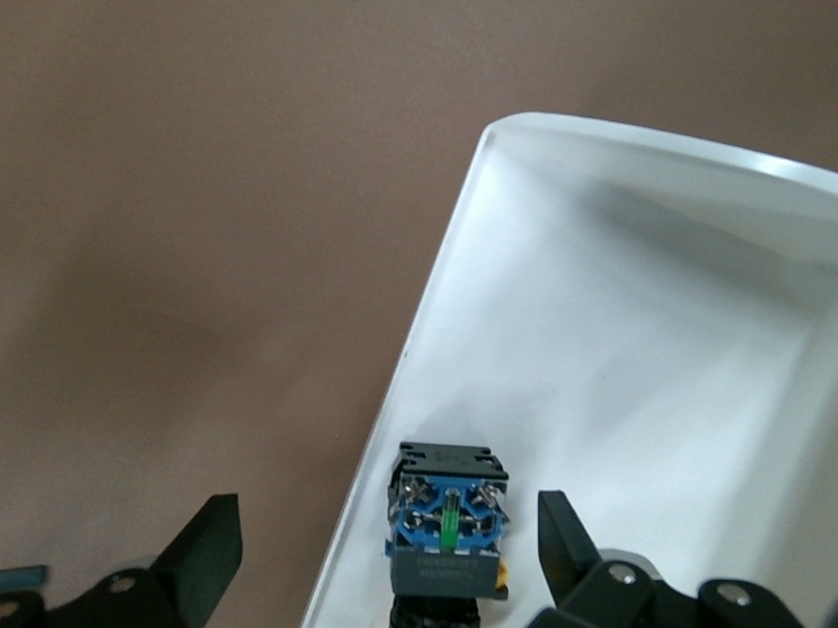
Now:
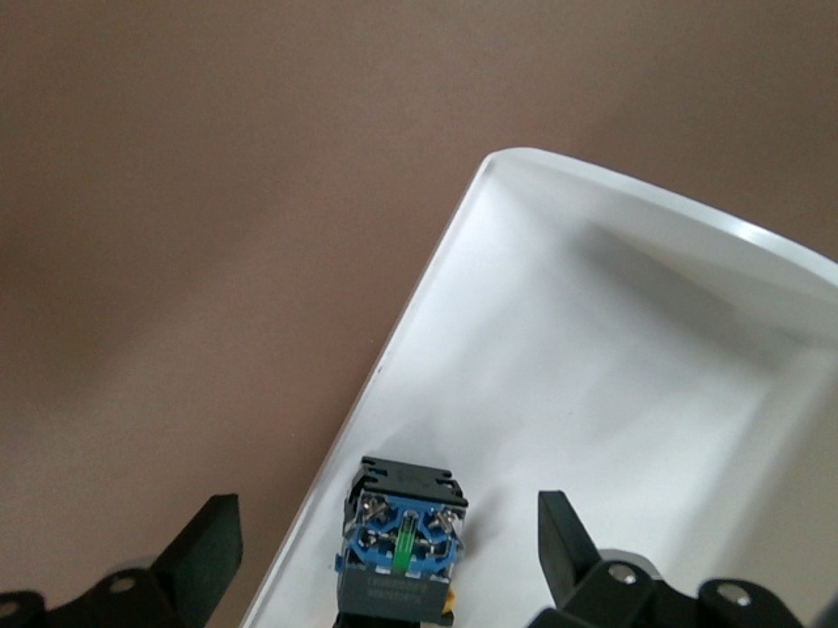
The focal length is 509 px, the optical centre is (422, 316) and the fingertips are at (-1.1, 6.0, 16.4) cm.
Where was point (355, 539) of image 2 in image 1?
[400, 522]
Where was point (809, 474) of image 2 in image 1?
out of view
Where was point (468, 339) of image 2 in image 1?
[490, 314]
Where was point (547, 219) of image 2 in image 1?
[555, 182]
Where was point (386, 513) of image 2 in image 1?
[428, 493]
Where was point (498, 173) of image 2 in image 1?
[499, 143]
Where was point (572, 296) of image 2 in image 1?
[590, 257]
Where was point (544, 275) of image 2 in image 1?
[558, 240]
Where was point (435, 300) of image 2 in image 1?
[452, 278]
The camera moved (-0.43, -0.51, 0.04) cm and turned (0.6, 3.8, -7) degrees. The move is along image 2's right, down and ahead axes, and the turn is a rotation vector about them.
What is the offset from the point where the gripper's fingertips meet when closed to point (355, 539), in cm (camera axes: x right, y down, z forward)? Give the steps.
Same point in image 1: (400, 522)
Lens distortion: small
Without the rotation = (400, 522) rotated by (-0.6, -3.8, 7) degrees = (340, 523)
Parallax in y = 523 - 539 = -16 px
Pixels from centre = 523 - 316 = 207 px
Depth = (focal length · move down - pixels from centre · move ahead) / parallax = (509 · (-0.51) - 207 · 0.04) / (-16) = (-259.59 - 8.28) / (-16) = -267.87 / (-16) = 16.7 cm
Right of the camera = (x - centre x) · depth / focal length = (355 - 422) · 16.7 / 509 = -2.2 cm
Down from the camera = (y - centre y) · depth / focal length = (539 - 316) · 16.7 / 509 = 7.3 cm
From the fingertips = (right, down, depth) - fingertips = (-2.2, 7.3, 16.7) - (-1.1, 6.0, 16.4) = (-1.1, 1.3, 0.3) cm
Between the fingers? maybe
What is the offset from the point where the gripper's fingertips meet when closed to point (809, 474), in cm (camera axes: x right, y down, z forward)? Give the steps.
Same point in image 1: out of view, so can't triangulate
Estimated depth ≈ 18.8 cm
Right of the camera ≈ 14.5 cm
Down from the camera ≈ 5.9 cm
From the fingertips = (right, down, depth) - fingertips = (14.5, 5.9, 18.8) - (-1.1, 6.0, 16.4) = (15.6, -0.1, 2.4) cm
Between the fingers? no
